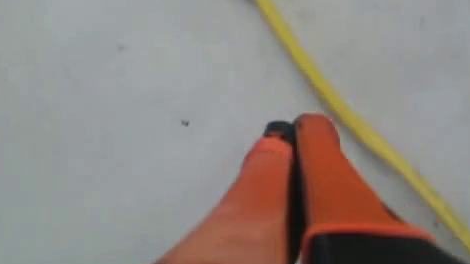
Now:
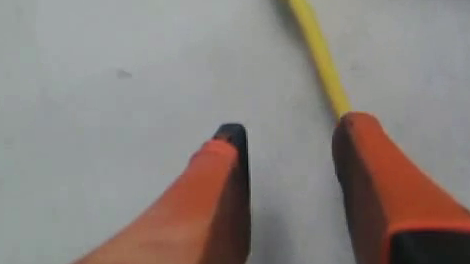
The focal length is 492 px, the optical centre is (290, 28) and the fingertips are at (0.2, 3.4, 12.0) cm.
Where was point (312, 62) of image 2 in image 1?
[265, 19]
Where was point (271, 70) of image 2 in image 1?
[234, 28]
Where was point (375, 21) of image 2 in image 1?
out of view
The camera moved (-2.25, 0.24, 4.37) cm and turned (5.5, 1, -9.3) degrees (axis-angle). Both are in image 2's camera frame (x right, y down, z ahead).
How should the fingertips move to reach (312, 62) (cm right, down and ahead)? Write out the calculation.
Match in image 1: (265, 19)
Lens distortion: small
With the camera's turn undone = (265, 19) rotated by (-5.5, -1, 9.3) degrees = (254, 61)
Parallax in x = 254 - 312 = -58 px
Pixels from centre = 254 - 290 = -36 px
Depth = (focal length · move right - pixels from centre · move ahead) / parallax = (492 · (-2.25) - (-36) · 4.37) / (-58) = (-1107 - (-157.32)) / (-58) = -949.68 / (-58) = 16.4 cm
Right of the camera = (x - centre x) · depth / focal length = (312 - 290) · 16.4 / 492 = 0.7 cm
Down from the camera = (y - centre y) · depth / focal length = (62 - 28) · 16.4 / 492 = 1.1 cm
From the fingertips = (right, down, depth) - fingertips = (0.7, 1.1, 16.4) - (0.2, 3.4, 12.0) = (0.5, -2.3, 4.4) cm
If I closed now, would that point be between the fingertips? no
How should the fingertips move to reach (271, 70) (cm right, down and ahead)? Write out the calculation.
Match in image 1: (234, 28)
Lens distortion: small
With the camera's turn undone = (234, 28) rotated by (-5.5, -1, 9.3) degrees = (222, 65)
Parallax in x = 222 - 271 = -49 px
Pixels from centre = 222 - 290 = -68 px
Depth = (focal length · move right - pixels from centre · move ahead) / parallax = (492 · (-2.25) - (-68) · 4.37) / (-49) = (-1107 - (-297.16)) / (-49) = -809.84 / (-49) = 16.5 cm
Right of the camera = (x - centre x) · depth / focal length = (271 - 290) · 16.5 / 492 = -0.6 cm
Down from the camera = (y - centre y) · depth / focal length = (70 - 28) · 16.5 / 492 = 1.4 cm
From the fingertips = (right, down, depth) - fingertips = (-0.6, 1.4, 16.5) - (0.2, 3.4, 12.0) = (-0.8, -2.0, 4.5) cm
If I closed now, would that point be between the fingertips? no
